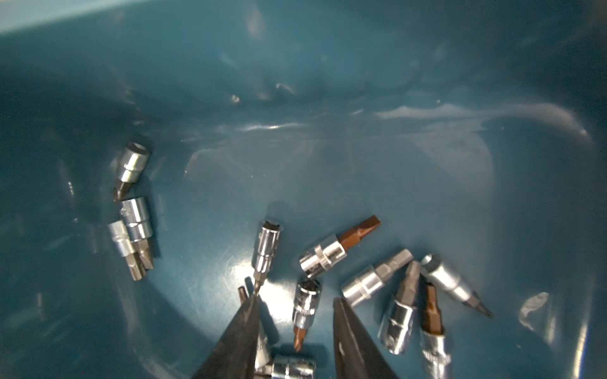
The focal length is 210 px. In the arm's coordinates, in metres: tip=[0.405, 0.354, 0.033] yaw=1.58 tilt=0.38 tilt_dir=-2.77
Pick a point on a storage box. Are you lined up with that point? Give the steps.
Storage box: pixel (328, 147)
Spot straight below the gripper: (300, 302)
Gap right in the picture ≈ 0.012 m
Gap up in the picture ≈ 0.068 m
Picture right, in the arm's axes = (cos(yaw), sin(yaw)) = (cos(1.58), sin(1.58)) = (-0.009, 1.000)
Picture up, in the arm's axes = (-sin(yaw), cos(yaw)) = (-1.000, -0.009)
Move = gap right × picture right + gap up × picture up = 0.012 × (-0.009, 1.000) + 0.068 × (-1.000, -0.009) = (-0.068, 0.011) m
Goal = tip + move = (0.405, 0.354) + (-0.068, 0.011) = (0.337, 0.365) m
Length of the move = √((-0.068)² + 0.011²) = 0.069 m
Lined up (within 0.02 m)? 0.069 ≥ 0.02, so no
